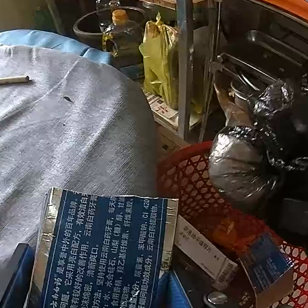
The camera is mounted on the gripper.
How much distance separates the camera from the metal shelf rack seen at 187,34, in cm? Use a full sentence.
The metal shelf rack seen at 187,34 is at a depth of 50 cm.
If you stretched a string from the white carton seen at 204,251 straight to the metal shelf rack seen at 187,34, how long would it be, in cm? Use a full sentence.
The segment joining the white carton seen at 204,251 and the metal shelf rack seen at 187,34 has a length of 42 cm.
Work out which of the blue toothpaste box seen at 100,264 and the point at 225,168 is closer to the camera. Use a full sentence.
In this photo, of the blue toothpaste box seen at 100,264 and the point at 225,168, the one closer to the camera is the blue toothpaste box seen at 100,264.
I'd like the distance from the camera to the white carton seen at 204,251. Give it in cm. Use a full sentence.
The camera's distance to the white carton seen at 204,251 comes out to 32 cm.
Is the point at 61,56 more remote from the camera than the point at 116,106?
yes
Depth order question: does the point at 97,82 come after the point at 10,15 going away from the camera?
no
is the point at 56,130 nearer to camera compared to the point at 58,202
no
